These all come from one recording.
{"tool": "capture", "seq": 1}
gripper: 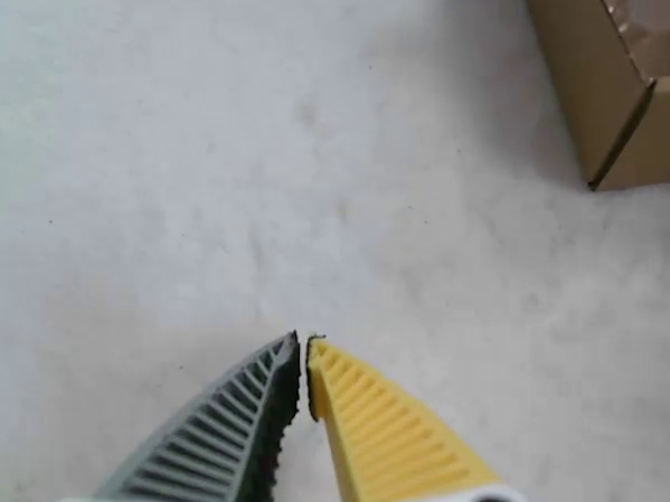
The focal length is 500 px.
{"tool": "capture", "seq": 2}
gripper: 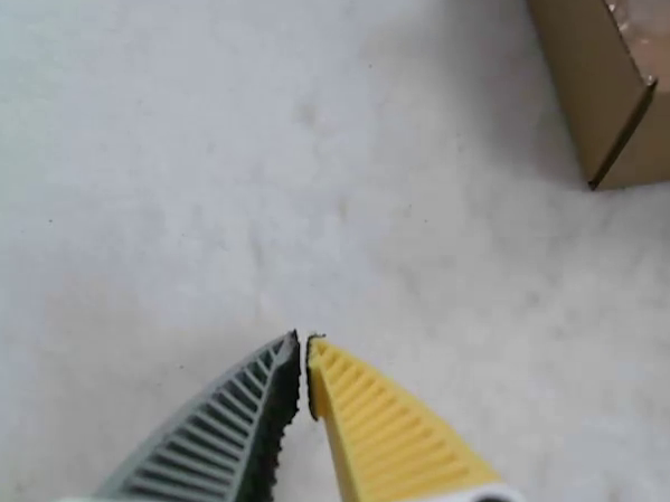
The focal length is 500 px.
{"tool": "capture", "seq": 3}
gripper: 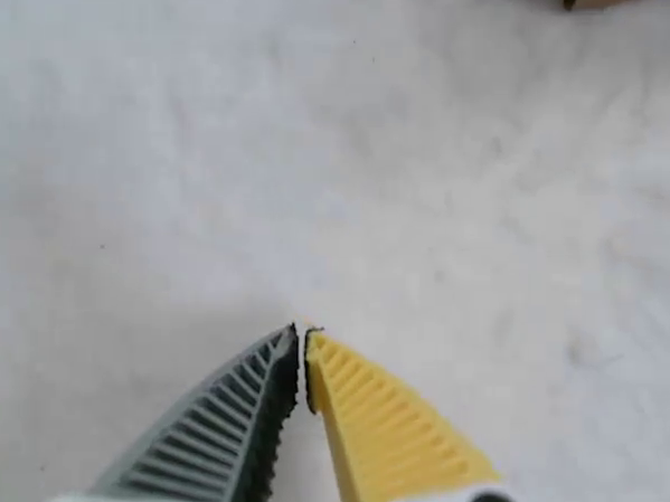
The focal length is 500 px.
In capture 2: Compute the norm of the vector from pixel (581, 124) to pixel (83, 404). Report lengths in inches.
7.9 inches.
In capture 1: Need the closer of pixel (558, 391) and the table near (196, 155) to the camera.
Pixel (558, 391).
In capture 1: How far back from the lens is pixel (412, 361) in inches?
6.5 inches.
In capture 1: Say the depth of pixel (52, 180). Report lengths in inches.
9.0 inches.
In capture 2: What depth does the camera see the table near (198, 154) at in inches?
8.6 inches.
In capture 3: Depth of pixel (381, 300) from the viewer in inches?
5.7 inches.
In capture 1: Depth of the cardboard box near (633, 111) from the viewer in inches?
5.5 inches.
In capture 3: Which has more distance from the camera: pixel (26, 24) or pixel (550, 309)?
Pixel (26, 24).
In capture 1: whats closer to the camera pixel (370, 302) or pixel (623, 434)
Pixel (623, 434).
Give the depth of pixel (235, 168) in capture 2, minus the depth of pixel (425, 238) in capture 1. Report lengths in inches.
1.1 inches.
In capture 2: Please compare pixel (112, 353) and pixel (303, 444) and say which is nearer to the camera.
Pixel (303, 444).
